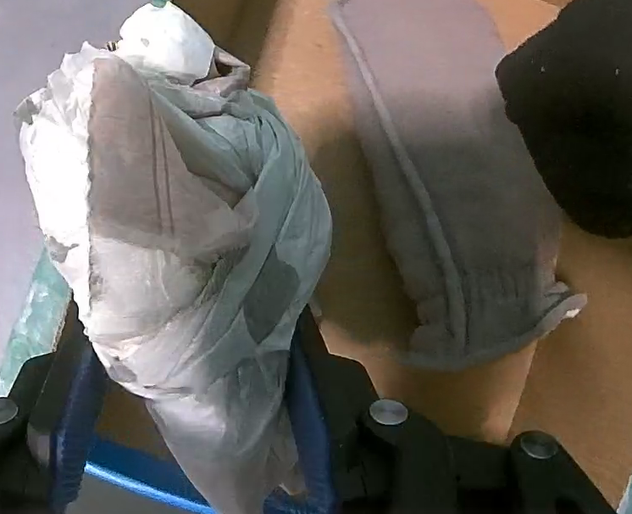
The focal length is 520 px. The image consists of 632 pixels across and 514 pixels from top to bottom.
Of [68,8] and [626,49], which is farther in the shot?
[68,8]

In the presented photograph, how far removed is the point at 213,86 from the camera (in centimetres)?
8.0

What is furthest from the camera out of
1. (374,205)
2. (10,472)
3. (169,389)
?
(374,205)

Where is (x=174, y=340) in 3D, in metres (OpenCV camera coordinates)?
(-0.023, 0.014, 0.082)

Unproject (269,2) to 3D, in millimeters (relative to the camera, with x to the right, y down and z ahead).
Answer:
(-22, -146, 275)

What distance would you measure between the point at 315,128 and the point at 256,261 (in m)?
0.20

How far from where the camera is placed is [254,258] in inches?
3.32

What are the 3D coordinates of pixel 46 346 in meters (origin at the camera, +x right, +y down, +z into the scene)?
(-0.142, 0.053, 0.251)

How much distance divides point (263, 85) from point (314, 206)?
19.5cm

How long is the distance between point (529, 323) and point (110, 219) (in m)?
0.20

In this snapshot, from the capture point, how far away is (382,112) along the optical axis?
25.2 cm

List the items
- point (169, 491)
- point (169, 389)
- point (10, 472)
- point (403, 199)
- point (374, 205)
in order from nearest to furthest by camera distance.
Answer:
point (10, 472) < point (169, 389) < point (169, 491) < point (403, 199) < point (374, 205)

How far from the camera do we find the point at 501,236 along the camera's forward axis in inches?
8.86

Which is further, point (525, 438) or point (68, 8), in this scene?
point (68, 8)

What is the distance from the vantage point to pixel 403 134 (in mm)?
248

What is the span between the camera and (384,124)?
251 millimetres

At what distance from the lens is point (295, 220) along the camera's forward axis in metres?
0.09

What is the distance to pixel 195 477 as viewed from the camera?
103mm

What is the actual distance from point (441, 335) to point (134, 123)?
18.2 cm

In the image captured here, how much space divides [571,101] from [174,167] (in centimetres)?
10.1

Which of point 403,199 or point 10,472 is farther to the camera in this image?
point 403,199

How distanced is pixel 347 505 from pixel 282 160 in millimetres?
58

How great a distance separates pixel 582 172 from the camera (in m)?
0.12
